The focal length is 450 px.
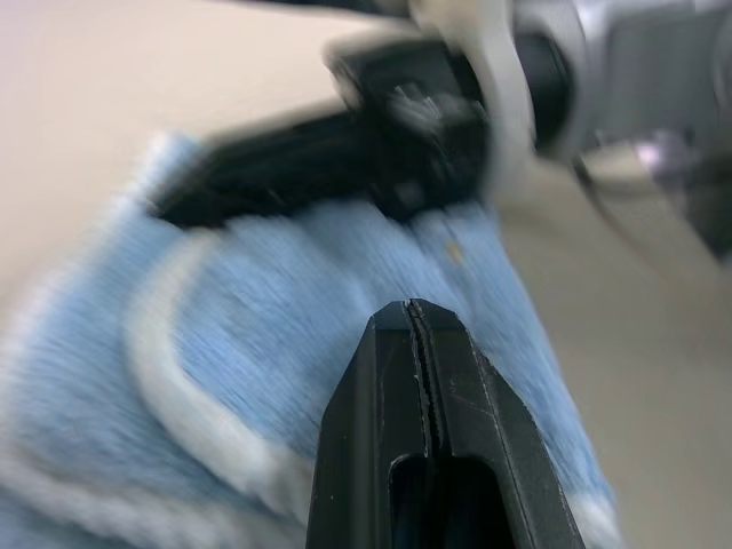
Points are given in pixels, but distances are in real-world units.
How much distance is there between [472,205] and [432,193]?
1.4 cm

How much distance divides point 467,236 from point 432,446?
79 millimetres

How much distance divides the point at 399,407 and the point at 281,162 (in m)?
0.086

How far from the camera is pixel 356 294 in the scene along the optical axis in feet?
0.361

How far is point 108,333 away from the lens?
92mm

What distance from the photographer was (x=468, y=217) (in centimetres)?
13.2

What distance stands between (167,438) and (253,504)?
0.020 metres

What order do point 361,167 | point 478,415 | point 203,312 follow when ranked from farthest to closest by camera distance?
1. point 361,167
2. point 203,312
3. point 478,415

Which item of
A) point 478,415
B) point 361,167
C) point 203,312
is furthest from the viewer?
point 361,167

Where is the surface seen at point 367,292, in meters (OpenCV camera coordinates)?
(0.000, 0.004, 0.111)

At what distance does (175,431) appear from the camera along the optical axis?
8.0 cm

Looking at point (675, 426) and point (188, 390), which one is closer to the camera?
point (188, 390)

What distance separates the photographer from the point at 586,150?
15.0 cm

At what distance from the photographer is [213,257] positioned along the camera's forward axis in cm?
11.0

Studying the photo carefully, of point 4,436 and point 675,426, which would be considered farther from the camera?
point 675,426

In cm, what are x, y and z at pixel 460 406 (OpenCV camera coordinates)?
(1.3, 1.8, 6.3)

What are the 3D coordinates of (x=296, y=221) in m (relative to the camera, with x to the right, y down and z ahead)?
(-0.020, -0.016, 0.128)

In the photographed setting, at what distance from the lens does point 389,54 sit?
123 mm

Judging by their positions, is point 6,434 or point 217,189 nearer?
point 6,434

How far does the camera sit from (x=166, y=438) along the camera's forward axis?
81 mm

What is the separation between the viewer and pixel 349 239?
0.398 ft

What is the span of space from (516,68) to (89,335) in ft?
0.397
